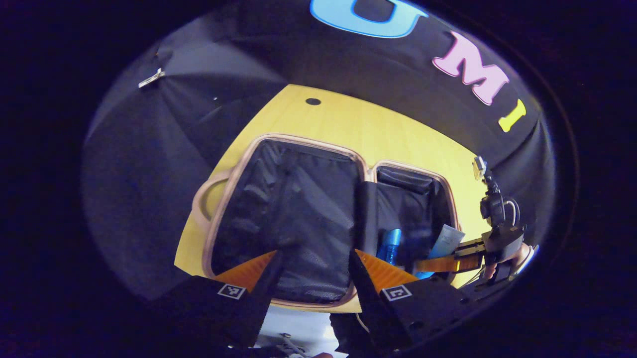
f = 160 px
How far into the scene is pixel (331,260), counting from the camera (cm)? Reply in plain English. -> Pixel (331,260) appears at a camera distance of 22 centimetres.
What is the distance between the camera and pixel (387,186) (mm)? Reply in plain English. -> The camera sees pixel (387,186) at a depth of 343 millimetres.
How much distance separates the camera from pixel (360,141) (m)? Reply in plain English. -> Relative to the camera, pixel (360,141) sits at a depth of 0.44 metres.
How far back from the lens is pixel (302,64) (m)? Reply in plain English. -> The distance between the lens and pixel (302,64) is 0.44 metres.
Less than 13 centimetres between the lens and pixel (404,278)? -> yes
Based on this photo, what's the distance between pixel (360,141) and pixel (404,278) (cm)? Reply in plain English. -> distance from pixel (360,141) to pixel (404,278) is roughly 42 centimetres
